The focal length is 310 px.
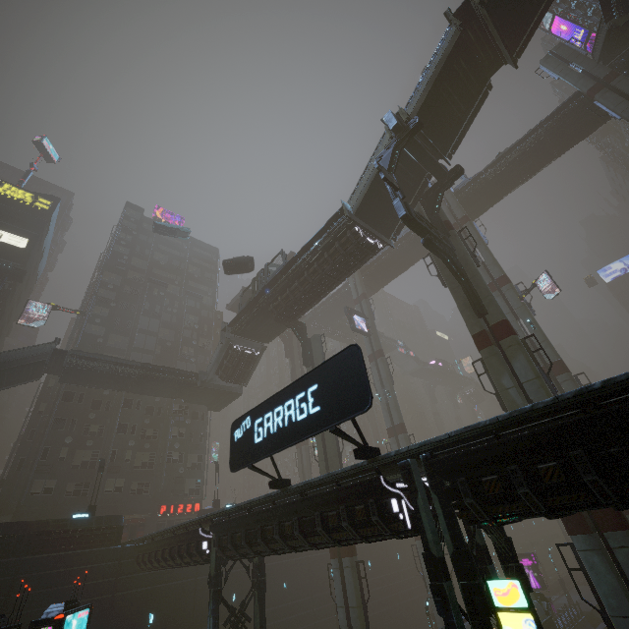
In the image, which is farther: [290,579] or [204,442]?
[204,442]

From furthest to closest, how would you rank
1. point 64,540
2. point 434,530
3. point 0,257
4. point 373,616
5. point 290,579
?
point 0,257, point 373,616, point 290,579, point 64,540, point 434,530

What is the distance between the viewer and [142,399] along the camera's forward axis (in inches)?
1560

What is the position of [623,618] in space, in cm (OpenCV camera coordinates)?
(1150, 1132, 1170)

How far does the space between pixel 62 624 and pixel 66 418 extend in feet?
91.1

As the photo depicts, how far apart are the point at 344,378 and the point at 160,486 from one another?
1465 inches

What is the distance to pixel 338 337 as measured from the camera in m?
60.6

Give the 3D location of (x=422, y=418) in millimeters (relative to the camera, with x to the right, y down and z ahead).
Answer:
(27268, 26272, 79688)

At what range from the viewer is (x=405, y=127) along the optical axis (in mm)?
20453

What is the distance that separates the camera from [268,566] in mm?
29875

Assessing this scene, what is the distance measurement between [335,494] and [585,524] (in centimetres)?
1111

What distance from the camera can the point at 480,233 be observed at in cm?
3303

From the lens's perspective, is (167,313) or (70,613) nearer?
(70,613)

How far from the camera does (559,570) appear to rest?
191ft

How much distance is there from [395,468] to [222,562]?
41.2 ft

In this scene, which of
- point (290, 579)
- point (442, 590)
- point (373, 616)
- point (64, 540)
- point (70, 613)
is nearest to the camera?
point (442, 590)

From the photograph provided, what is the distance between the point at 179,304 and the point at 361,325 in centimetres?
3148

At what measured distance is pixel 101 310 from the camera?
4219 centimetres

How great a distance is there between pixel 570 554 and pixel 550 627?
70.2 meters

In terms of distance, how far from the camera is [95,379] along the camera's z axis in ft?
104

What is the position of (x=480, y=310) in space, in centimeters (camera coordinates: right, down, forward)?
(989, -26, 1878)

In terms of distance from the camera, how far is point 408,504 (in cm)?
995
